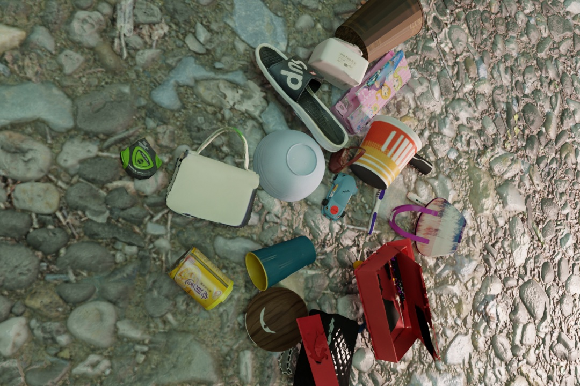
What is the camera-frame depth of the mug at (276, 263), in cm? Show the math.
Opposite edges: (247, 273), (315, 251)
Real span across the line of sight: about 13.7 cm
Span in pixels = sqrt((315 - 247)^2 + (273 - 251)^2) = 71 px
Focal length: about 490 px
Distance = focal length * real span / span in pixels = 490 * 13.7 / 71 = 94.5 cm
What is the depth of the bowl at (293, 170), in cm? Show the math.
Opposite edges: (253, 165), (325, 165)
Real span across the line of sight: about 14.4 cm
Span in pixels = 325 - 253 = 72 px
Distance = focal length * real span / span in pixels = 490 * 14.4 / 72 = 98.0 cm
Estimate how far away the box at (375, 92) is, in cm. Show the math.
Opposite edges: (341, 123), (406, 59)
Real span across the line of sight: about 20.5 cm
Span in pixels = sqrt((406 - 341)^2 + (123 - 59)^2) = 91 px
Distance = focal length * real span / span in pixels = 490 * 20.5 / 91 = 110.4 cm
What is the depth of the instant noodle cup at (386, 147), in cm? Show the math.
Opposite edges: (405, 124), (360, 179)
Real span across the line of sight: about 15.4 cm
Span in pixels = sqrt((405 - 360)^2 + (179 - 124)^2) = 71 px
Distance = focal length * real span / span in pixels = 490 * 15.4 / 71 = 106.3 cm
